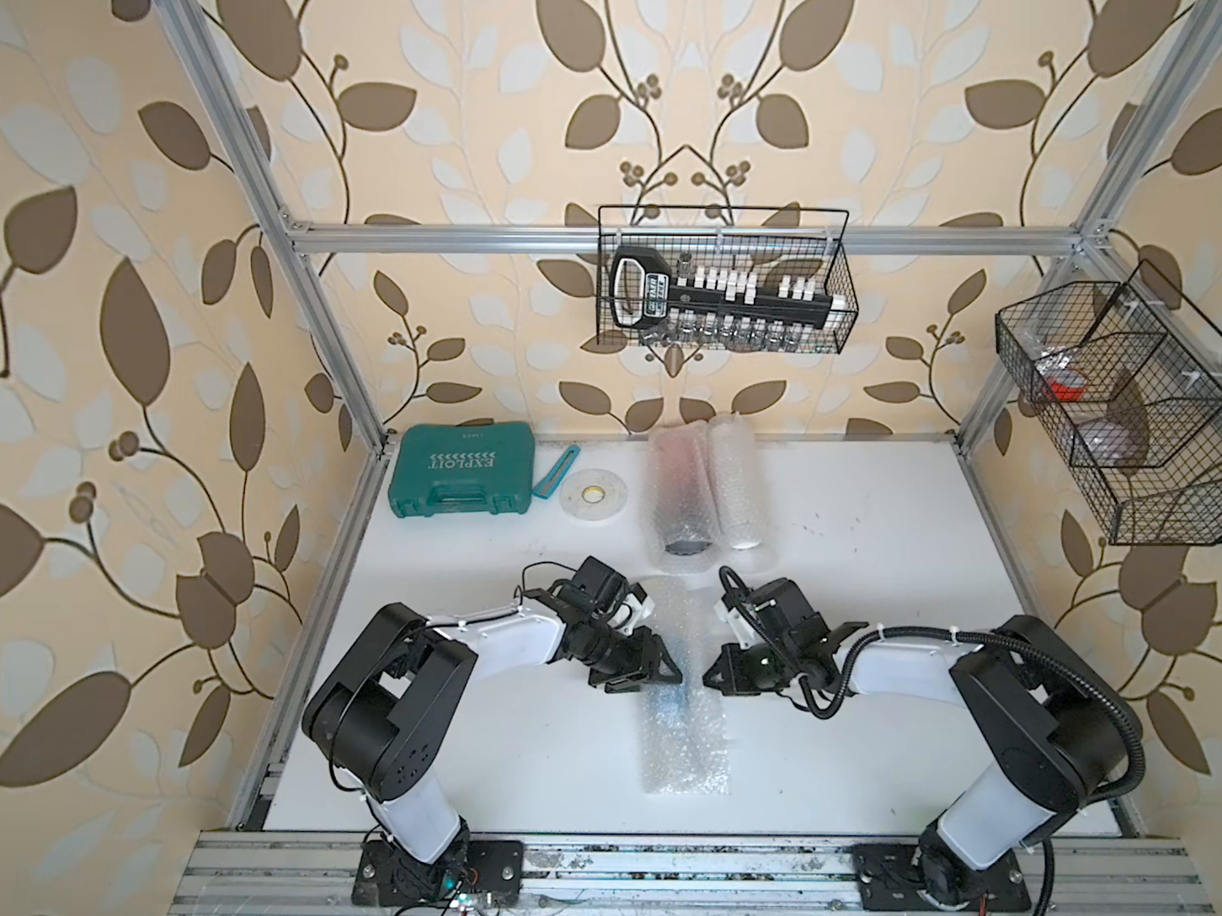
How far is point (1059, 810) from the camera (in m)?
0.469
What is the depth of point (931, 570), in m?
1.037
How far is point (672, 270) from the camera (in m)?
0.834
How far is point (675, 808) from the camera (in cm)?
80.9
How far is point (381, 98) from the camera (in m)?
0.810
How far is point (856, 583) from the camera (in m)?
1.046
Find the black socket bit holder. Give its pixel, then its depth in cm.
(644, 290), 85.7 cm
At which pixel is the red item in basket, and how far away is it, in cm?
(1054, 391), 82.9 cm
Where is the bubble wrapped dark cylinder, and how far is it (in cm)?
(687, 508), 99.5 cm
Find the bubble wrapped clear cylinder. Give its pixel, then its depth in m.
(737, 487), 1.049 m
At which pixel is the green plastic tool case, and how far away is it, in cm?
(490, 468), 111.9 cm
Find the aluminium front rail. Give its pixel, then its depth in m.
(225, 876), 0.770 m
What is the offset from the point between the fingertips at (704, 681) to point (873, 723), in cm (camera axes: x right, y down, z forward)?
23.4, 4.7, -4.2
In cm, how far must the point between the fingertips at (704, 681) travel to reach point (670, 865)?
24.5
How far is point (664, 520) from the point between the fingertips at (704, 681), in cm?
25.4
